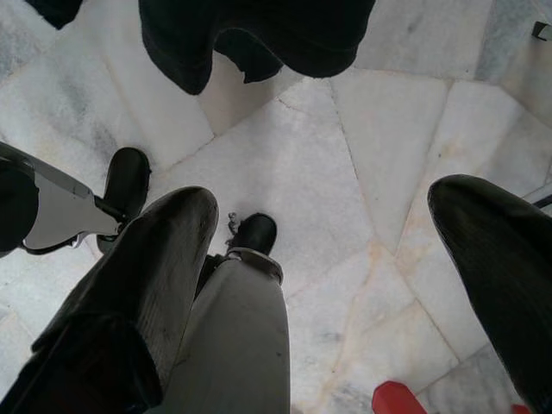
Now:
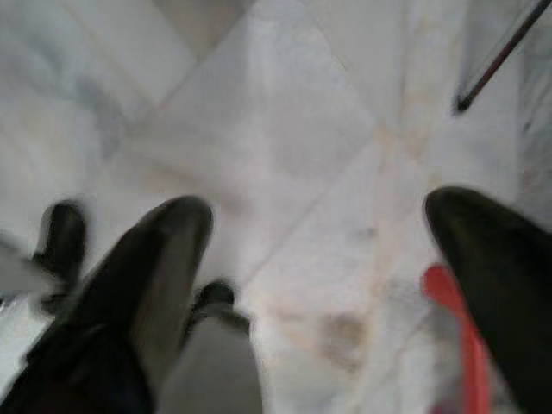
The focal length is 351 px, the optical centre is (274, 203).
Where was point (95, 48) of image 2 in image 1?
[119, 102]
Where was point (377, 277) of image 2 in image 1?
[331, 378]
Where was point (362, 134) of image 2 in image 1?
[356, 243]
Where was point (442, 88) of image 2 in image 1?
hidden
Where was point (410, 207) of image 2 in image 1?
[383, 322]
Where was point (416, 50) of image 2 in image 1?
[435, 173]
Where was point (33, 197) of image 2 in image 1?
hidden
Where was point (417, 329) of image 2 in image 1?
out of view
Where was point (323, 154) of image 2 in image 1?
[312, 253]
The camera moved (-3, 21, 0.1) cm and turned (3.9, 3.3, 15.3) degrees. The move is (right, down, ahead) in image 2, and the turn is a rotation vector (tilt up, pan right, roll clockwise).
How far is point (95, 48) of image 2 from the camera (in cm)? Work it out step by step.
Same point in image 1: (119, 102)
Lens distortion: small
Without the rotation = (119, 102) rotated by (-3.9, -3.3, -15.3) degrees = (78, 172)
Shift in y = 172 - 48 = 124 px
Pixels from centre = 172 - 203 = -31 px
Depth = (focal length * move down - pixels from centre * move ahead) / shift = (351 * 21 - (-31) * 0.1) / 124 = (7371 - (-3.1)) / 124 = 7374.1 / 124 = 59.5 cm
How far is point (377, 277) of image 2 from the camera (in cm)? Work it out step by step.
Same point in image 1: (331, 378)
Lens distortion: small
Without the rotation = (331, 378) rotated by (-3.9, -3.3, -15.3) degrees = (361, 387)
Shift in y = 387 - 277 = 110 px
Pixels from centre = 387 - 203 = 184 px
Depth = (focal length * move down - pixels from centre * move ahead) / shift = (351 * 21 - 184 * 0.1) / 110 = (7371 - 18.4) / 110 = 7352.6 / 110 = 66.8 cm
